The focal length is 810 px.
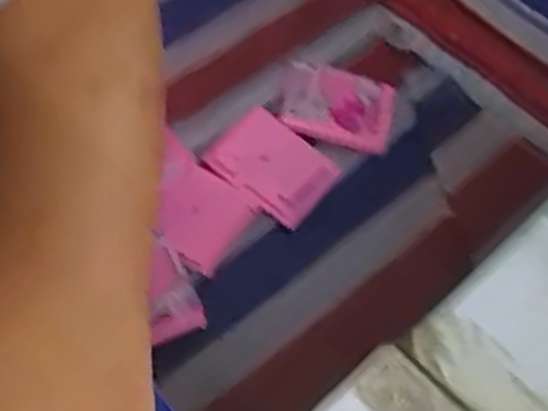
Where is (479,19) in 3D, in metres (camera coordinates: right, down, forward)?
(0.297, -0.271, 1.217)

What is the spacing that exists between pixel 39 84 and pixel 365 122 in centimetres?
97.4

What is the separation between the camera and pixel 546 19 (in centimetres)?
111.6

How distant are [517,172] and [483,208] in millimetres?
70

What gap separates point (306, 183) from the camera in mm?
1156

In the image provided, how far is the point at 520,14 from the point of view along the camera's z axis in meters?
1.15

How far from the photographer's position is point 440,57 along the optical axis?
131.5 cm

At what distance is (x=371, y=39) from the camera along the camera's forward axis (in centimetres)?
132.5

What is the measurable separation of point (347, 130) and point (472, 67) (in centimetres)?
22.5

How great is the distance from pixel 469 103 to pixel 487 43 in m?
0.10

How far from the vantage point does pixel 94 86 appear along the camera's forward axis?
28.6 centimetres

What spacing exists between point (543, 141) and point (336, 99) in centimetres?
31.4

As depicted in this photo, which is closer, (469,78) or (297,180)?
(297,180)

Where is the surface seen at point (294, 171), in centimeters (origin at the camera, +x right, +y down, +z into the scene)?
(2.7, -4.8, 116.0)

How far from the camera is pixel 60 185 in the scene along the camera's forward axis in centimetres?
24.8

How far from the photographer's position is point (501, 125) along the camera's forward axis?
127.5 cm

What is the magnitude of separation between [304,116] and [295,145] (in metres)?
0.10

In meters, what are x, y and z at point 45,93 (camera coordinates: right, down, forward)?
(-0.079, -0.039, 0.272)

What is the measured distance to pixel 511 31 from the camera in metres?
1.18
